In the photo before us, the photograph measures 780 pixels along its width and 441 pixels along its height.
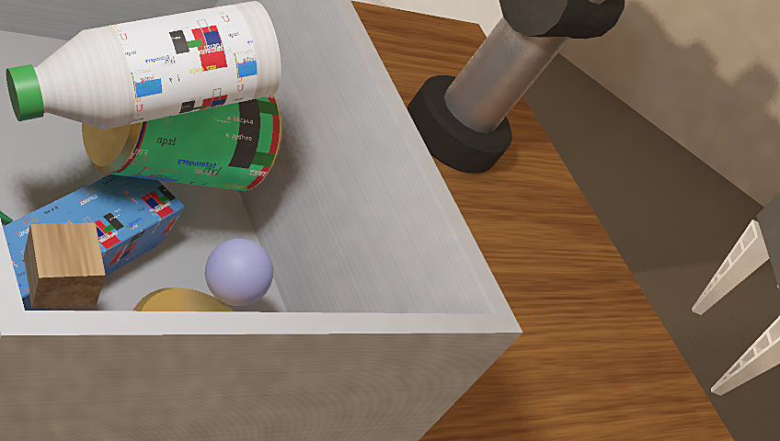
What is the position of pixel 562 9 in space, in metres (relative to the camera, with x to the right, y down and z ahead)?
(0.135, -0.165, 0.981)

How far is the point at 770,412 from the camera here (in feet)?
8.885

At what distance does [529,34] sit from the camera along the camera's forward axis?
3.299 ft

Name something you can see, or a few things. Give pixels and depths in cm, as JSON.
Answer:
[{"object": "bottle", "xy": [154, 68], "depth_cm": 70.1}]

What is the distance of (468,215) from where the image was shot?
1.061 m

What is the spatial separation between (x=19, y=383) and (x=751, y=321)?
2584 millimetres

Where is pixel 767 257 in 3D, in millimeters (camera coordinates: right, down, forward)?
(285, 28, 945)

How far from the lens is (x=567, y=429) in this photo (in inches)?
37.10

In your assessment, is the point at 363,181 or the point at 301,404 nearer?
the point at 301,404

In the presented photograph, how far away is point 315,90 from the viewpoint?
0.849 metres

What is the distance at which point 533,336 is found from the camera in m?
0.997

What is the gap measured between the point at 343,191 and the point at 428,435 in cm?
18.1

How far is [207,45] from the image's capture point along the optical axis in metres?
0.714

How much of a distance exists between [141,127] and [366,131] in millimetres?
143

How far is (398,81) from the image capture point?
1.145 m

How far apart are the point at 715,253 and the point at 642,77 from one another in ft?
1.734

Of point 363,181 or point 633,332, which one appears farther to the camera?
point 633,332

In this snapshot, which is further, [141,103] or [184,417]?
[141,103]
